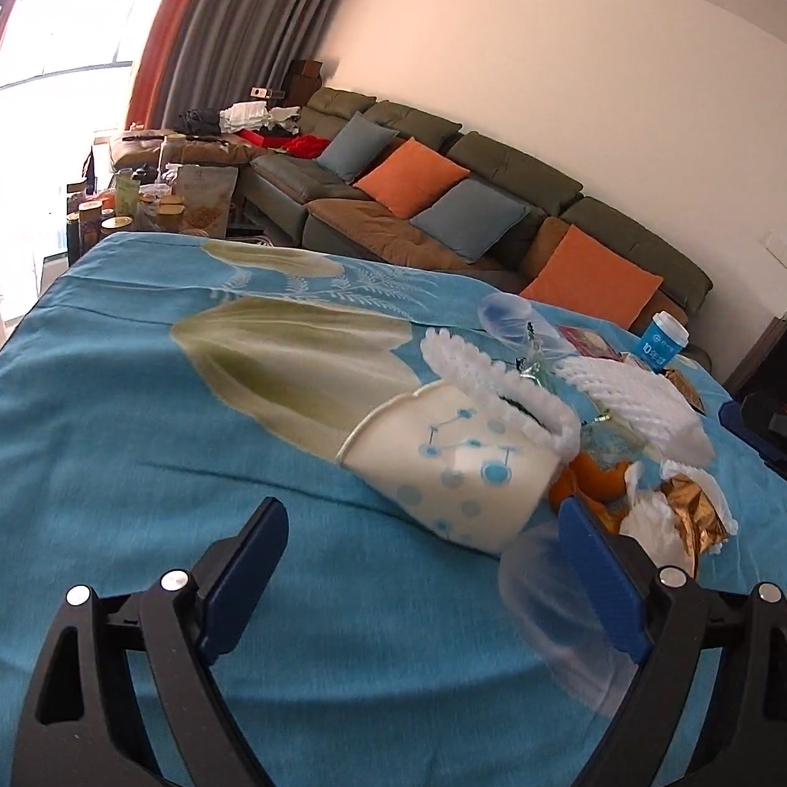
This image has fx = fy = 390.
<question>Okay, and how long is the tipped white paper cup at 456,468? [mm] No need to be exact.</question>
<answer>78 millimeters</answer>
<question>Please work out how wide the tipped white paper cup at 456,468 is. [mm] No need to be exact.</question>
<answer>54 millimeters</answer>
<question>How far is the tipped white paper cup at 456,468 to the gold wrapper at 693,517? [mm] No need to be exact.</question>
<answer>177 millimeters</answer>
